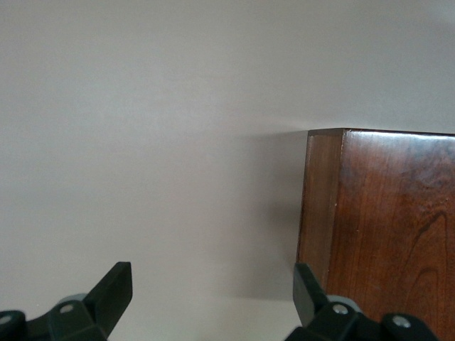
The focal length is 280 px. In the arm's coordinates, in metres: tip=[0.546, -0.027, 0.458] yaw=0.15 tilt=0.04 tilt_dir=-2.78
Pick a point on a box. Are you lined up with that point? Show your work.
Box: pixel (376, 221)
Going straight down, the gripper lands at: (234, 181)
Gap right in the image: about 0.218 m
Gap up in the image: about -0.038 m
Image right, in the arm's axes = (cos(yaw), sin(yaw)) = (cos(0.15), sin(0.15)) = (0.989, 0.149)
Image up, in the arm's axes = (-sin(yaw), cos(yaw)) = (-0.149, 0.989)
Move = gap right * image right + gap up * image up = 0.218 * (0.989, 0.149) + (-0.038) * (-0.149, 0.989) = (0.221, -0.005) m
Target = tip + move = (0.546, -0.027) + (0.221, -0.005) = (0.767, -0.032) m
Length of the move = sqrt(0.221^2 + (-0.005)^2) = 0.221 m
Lined up (within 0.02 m)? 0.221 >= 0.02, so no
